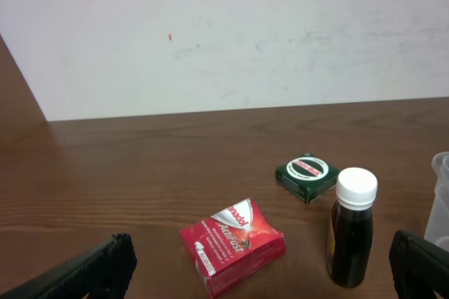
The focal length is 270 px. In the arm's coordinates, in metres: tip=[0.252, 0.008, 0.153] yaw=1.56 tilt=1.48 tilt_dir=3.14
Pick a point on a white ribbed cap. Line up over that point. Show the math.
White ribbed cap: pixel (356, 181)
Where the gripper would land: below the image
Error right in the image ≈ 0.074 m
Error up in the image ≈ 0.101 m
Image right, in the arm's axes = (cos(yaw), sin(yaw)) = (cos(1.56), sin(1.56)) = (0.011, 1.000)
Image up, in the arm's axes = (-sin(yaw), cos(yaw)) = (-1.000, 0.011)
Move = error right × image right + error up × image up = 0.074 × (0.011, 1.000) + 0.101 × (-1.000, 0.011) = (-0.100, 0.075) m
Goal = tip + move = (0.252, 0.008) + (-0.100, 0.075) = (0.152, 0.083) m
Length of the move = √((-0.100)² + 0.075²) = 0.125 m
Lined up to begin with (within 0.02 m)? 0.125 ≥ 0.02, so no
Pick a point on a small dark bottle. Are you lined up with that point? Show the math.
Small dark bottle: pixel (350, 235)
Where the gripper would land: below the image
Error right in the image ≈ 0.071 m
Error up in the image ≈ 0.087 m
Image right, in the arm's axes = (cos(yaw), sin(yaw)) = (cos(1.56), sin(1.56)) = (0.011, 1.000)
Image up, in the arm's axes = (-sin(yaw), cos(yaw)) = (-1.000, 0.011)
Move = error right × image right + error up × image up = 0.071 × (0.011, 1.000) + 0.087 × (-1.000, 0.011) = (-0.086, 0.072) m
Goal = tip + move = (0.252, 0.008) + (-0.086, 0.072) = (0.166, 0.080) m
Length of the move = √((-0.086)² + 0.072²) = 0.112 m
Lined up (within 0.02 m)? 0.112 ≥ 0.02, so no
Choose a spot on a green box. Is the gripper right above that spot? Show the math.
Green box: pixel (306, 175)
Where the gripper would land: below the image
Error right in the image ≈ 0.058 m
Error up in the image ≈ 0.224 m
Image right, in the arm's axes = (cos(yaw), sin(yaw)) = (cos(1.56), sin(1.56)) = (0.011, 1.000)
Image up, in the arm's axes = (-sin(yaw), cos(yaw)) = (-1.000, 0.011)
Move = error right × image right + error up × image up = 0.058 × (0.011, 1.000) + 0.224 × (-1.000, 0.011) = (-0.223, 0.060) m
Goal = tip + move = (0.252, 0.008) + (-0.223, 0.060) = (0.029, 0.068) m
Length of the move = √((-0.223)² + 0.060²) = 0.231 m
Lined up (within 0.02 m)? 0.231 ≥ 0.02, so no
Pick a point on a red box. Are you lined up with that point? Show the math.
Red box: pixel (232, 242)
Where the gripper would land: below the image
Error right in the image ≈ -0.031 m
Error up in the image ≈ 0.114 m
Image right, in the arm's axes = (cos(yaw), sin(yaw)) = (cos(1.56), sin(1.56)) = (0.011, 1.000)
Image up, in the arm's axes = (-sin(yaw), cos(yaw)) = (-1.000, 0.011)
Move = error right × image right + error up × image up = -0.031 × (0.011, 1.000) + 0.114 × (-1.000, 0.011) = (-0.114, -0.030) m
Goal = tip + move = (0.252, 0.008) + (-0.114, -0.030) = (0.138, -0.022) m
Length of the move = √((-0.114)² + (-0.030)²) = 0.118 m
Lined up (within 0.02 m)? 0.118 ≥ 0.02, so no
